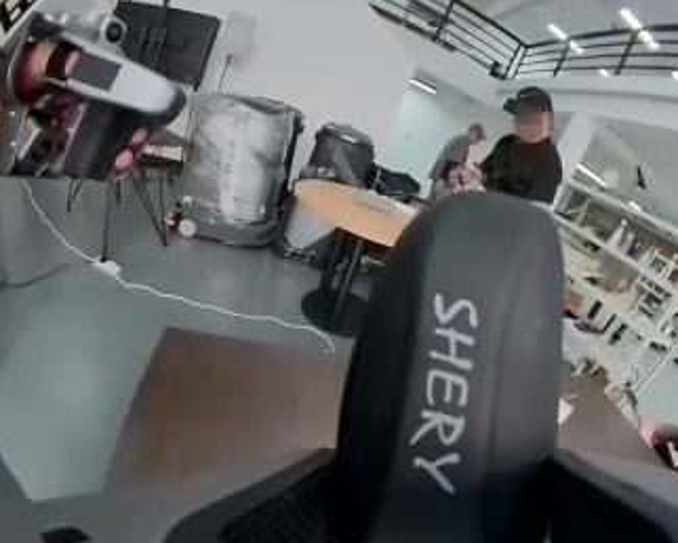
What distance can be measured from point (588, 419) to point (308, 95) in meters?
3.856

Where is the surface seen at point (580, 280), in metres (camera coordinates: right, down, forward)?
(2.232, 0.053, 2.390)

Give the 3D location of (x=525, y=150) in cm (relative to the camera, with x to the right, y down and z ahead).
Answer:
(92.6, -66.2, 140.5)

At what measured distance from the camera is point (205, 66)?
3.050m

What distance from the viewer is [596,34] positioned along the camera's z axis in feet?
9.059

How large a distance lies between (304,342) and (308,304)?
378mm

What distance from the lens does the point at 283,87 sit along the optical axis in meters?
3.406

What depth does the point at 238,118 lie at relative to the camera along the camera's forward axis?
215.5 cm

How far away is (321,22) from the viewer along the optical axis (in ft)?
10.075

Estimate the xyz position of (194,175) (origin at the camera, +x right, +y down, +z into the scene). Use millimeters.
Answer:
(-1057, -685, 2316)

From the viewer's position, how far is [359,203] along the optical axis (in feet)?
6.191

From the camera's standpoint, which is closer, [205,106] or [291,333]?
[291,333]

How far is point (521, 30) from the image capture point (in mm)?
5799

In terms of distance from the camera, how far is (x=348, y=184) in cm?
241.0

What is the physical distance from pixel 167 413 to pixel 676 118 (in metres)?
3.319

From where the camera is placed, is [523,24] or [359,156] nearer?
[359,156]

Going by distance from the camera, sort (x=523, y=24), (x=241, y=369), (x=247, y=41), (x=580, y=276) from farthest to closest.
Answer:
(x=523, y=24) → (x=247, y=41) → (x=580, y=276) → (x=241, y=369)

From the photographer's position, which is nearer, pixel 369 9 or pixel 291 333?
pixel 291 333

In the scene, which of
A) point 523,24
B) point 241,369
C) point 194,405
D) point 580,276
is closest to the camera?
point 194,405

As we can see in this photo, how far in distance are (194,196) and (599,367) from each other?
3813 millimetres

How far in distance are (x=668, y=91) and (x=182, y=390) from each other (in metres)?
3.430

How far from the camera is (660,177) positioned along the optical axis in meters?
3.144

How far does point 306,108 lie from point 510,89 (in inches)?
130.04
